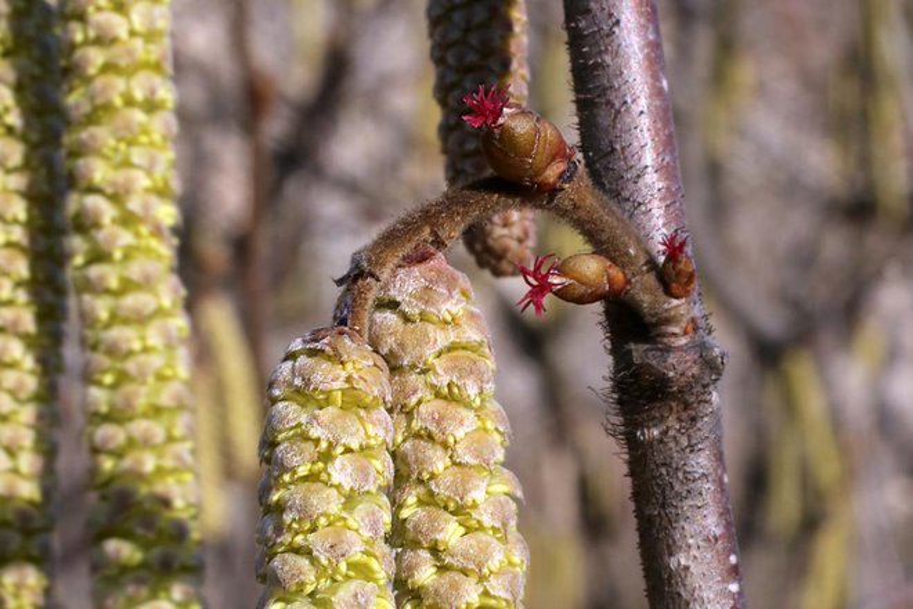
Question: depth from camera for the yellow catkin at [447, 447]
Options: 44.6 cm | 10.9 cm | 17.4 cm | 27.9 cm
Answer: 10.9 cm

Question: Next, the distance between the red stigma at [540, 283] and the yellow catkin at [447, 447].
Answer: 1.1 cm

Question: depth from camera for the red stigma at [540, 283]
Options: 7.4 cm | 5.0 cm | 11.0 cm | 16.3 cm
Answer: 11.0 cm

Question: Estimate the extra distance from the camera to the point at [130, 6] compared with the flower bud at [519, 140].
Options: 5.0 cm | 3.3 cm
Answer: 3.3 cm

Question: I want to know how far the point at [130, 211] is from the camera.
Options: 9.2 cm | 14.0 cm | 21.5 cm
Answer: 14.0 cm

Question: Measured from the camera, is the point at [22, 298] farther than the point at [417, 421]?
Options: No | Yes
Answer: Yes

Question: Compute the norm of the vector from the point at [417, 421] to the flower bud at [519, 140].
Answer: 1.7 cm

